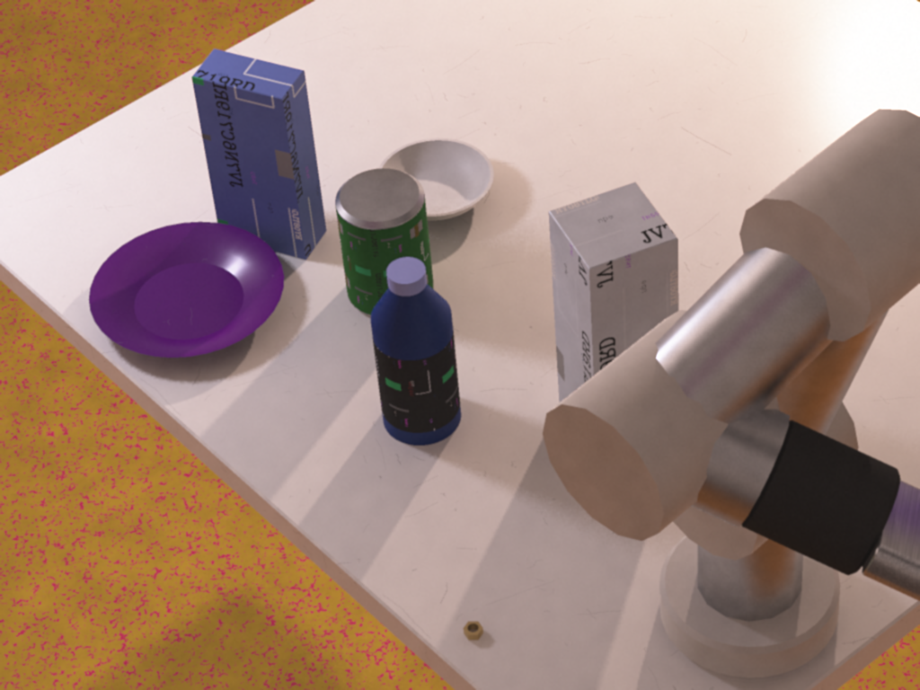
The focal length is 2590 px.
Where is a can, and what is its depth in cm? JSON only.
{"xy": [380, 231], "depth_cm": 211.0}
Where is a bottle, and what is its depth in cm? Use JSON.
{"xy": [415, 358], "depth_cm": 200.9}
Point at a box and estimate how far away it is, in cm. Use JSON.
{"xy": [260, 150], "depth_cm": 216.9}
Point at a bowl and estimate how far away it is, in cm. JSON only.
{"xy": [445, 173], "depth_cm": 230.5}
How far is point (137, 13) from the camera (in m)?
3.850
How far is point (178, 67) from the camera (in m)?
3.752
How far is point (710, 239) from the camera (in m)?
2.228
